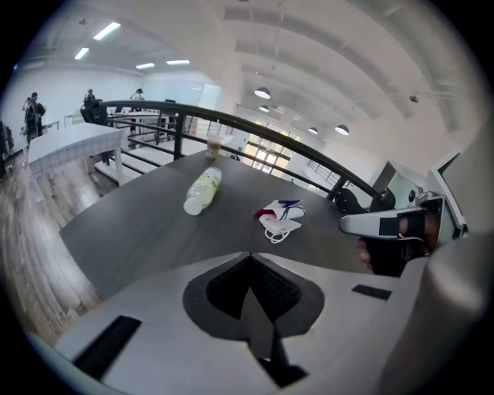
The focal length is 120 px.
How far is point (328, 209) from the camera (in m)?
0.639
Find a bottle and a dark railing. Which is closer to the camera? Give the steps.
Bottle: at (203, 190), depth ≈ 28.0 cm
Dark railing: at (179, 128), depth ≈ 77.8 cm
Depths: 28.0 < 77.8
Closer to the camera: bottle
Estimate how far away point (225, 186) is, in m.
0.442
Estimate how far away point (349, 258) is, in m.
0.327
